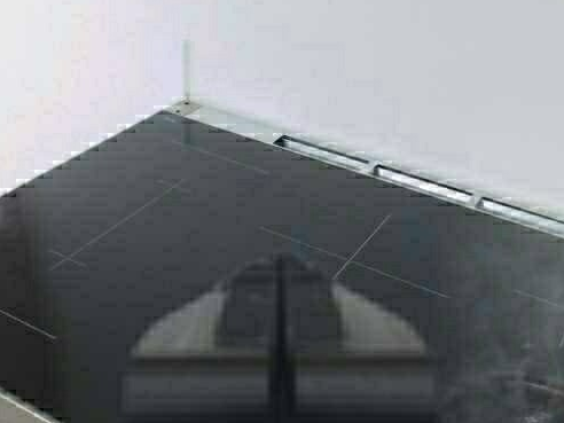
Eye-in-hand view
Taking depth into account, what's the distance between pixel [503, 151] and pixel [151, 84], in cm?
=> 54.3 centimeters
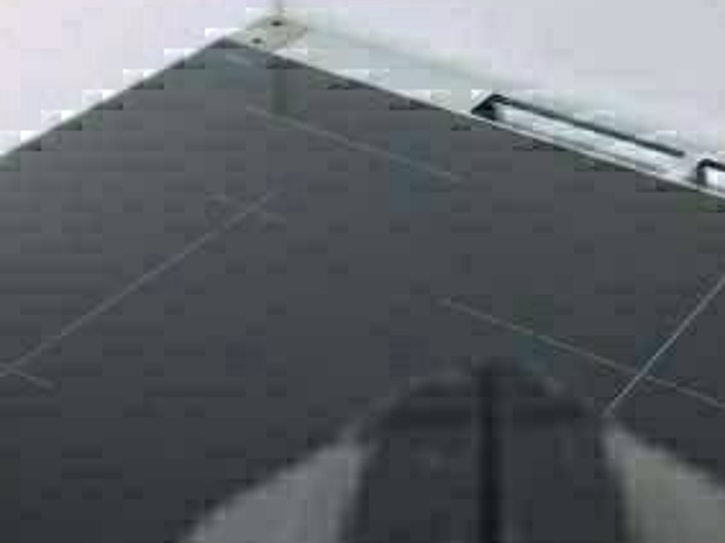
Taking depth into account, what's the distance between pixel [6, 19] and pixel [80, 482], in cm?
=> 65.0 centimeters
